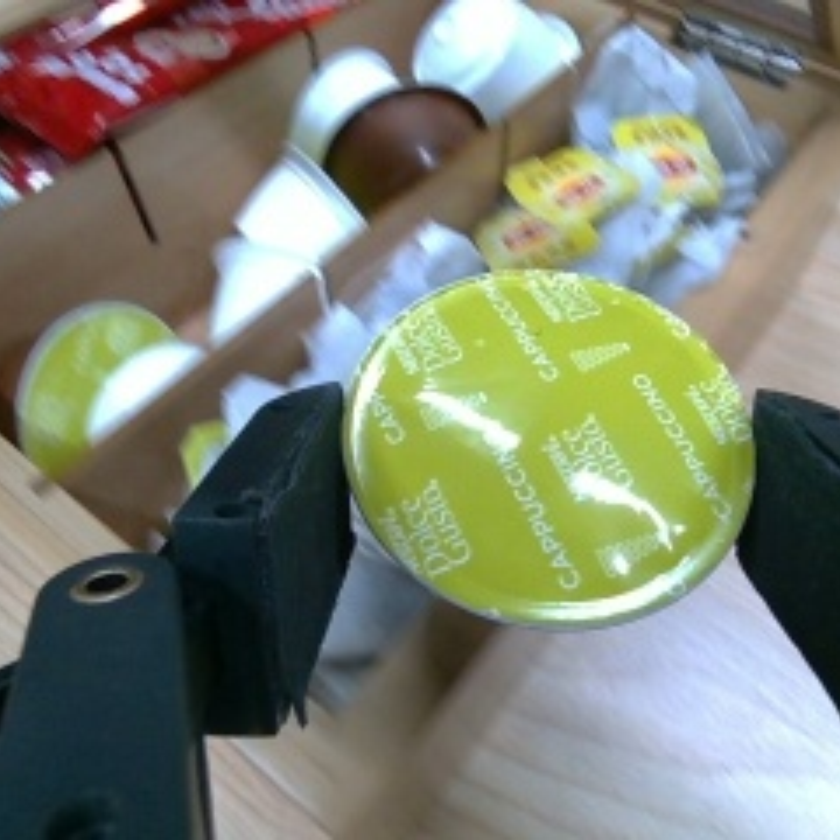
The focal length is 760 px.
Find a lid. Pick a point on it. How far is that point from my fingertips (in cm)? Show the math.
Where the fingertips would meet: at (545, 463), depth ≈ 11.2 cm
Lid: at (551, 446), depth ≈ 8.3 cm
Ahead = object depth − fingertip depth = 8.3 − 11.2 = -2.9 cm
Right of the fingertips ≈ -0.2 cm
Down from the fingertips ≈ -0.4 cm
Total distance = √(ahead² + right² + down²) = √((-2.9)² + (-0.2)² + (-0.4)²) = 2.9 cm
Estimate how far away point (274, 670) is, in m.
0.069
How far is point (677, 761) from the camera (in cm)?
18.2
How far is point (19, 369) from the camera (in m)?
0.175
